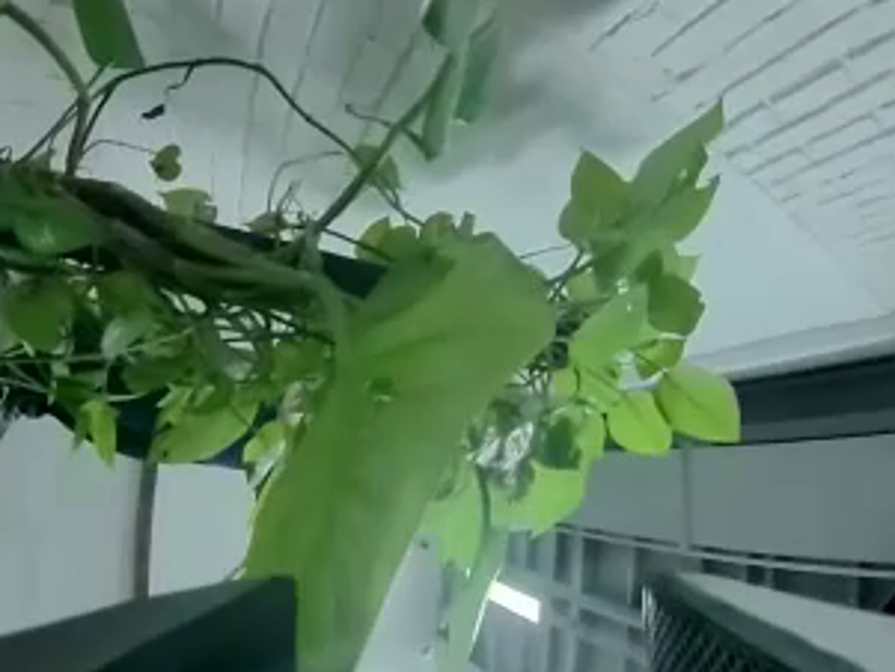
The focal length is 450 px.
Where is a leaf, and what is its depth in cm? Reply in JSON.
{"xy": [700, 399], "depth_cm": 66.9}
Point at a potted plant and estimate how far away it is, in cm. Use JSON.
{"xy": [257, 343], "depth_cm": 46.6}
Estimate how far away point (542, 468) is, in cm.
58.7
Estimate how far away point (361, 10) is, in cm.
47.7
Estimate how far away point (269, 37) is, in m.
0.510
